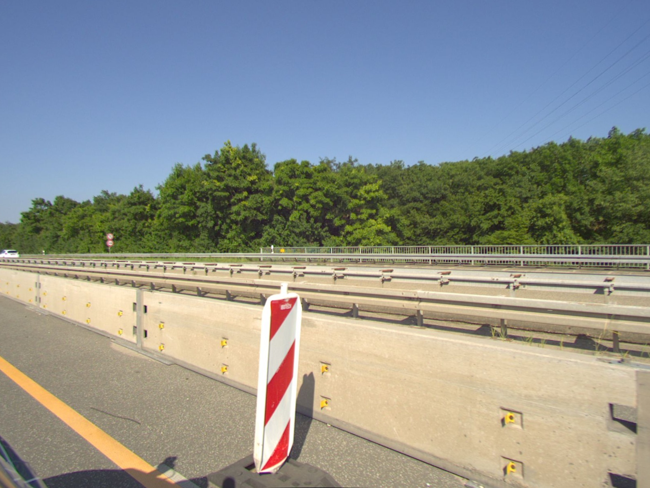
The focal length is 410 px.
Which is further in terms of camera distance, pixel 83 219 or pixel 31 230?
pixel 31 230

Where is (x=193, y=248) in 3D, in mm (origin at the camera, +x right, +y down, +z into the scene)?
(-13301, 441, 40940)

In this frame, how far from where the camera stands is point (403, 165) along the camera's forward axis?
53478mm

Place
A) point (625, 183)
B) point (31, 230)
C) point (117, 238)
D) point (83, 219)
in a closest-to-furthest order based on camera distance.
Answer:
point (625, 183) → point (117, 238) → point (83, 219) → point (31, 230)

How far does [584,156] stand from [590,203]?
8352mm

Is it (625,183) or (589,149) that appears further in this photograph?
(589,149)

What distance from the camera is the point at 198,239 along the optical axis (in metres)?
40.6

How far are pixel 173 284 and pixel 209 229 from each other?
30.0 metres

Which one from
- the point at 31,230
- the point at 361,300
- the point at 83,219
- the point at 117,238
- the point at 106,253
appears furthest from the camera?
the point at 31,230

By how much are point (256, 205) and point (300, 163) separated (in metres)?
5.38

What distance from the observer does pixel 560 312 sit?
5.18m

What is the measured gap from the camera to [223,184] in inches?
1362

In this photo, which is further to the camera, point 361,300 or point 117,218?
point 117,218

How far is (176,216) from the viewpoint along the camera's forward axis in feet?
128

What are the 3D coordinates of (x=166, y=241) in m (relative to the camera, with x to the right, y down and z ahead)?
(-17.85, -0.30, 45.46)

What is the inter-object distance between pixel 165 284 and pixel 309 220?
21.7 m

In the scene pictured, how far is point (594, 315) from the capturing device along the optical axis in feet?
16.2

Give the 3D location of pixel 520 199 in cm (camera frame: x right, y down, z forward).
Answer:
(1804, -404, 3758)

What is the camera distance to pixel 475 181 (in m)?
42.6

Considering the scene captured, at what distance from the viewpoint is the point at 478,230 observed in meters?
38.4

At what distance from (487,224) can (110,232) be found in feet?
150

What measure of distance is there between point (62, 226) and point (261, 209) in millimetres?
47253

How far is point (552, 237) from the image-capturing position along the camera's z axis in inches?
1275
